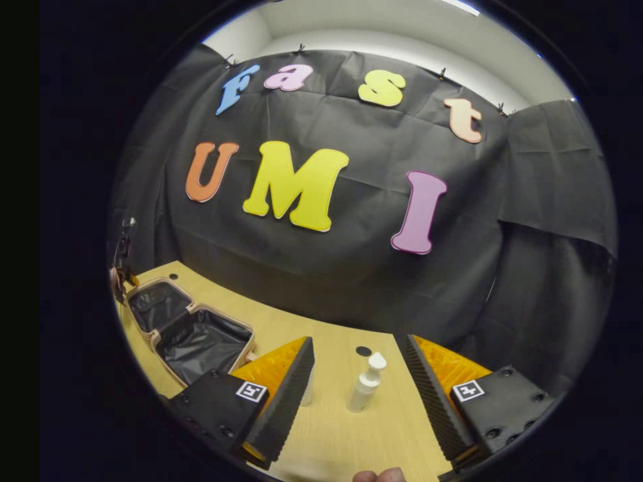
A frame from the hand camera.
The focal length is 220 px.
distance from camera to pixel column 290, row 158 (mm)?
about 723 mm
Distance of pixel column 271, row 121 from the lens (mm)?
about 707 mm
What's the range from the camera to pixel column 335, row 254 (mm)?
about 726 mm
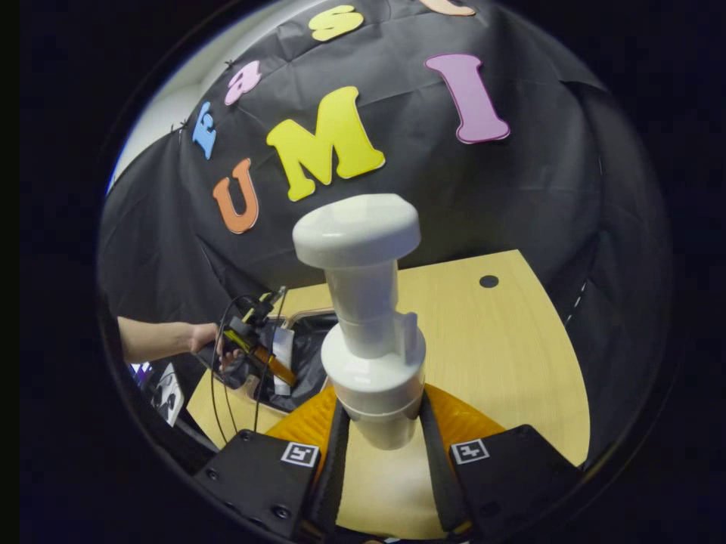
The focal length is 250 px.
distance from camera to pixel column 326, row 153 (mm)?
about 651 mm
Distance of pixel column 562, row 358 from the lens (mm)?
about 337 mm
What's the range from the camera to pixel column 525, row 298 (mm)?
about 513 mm
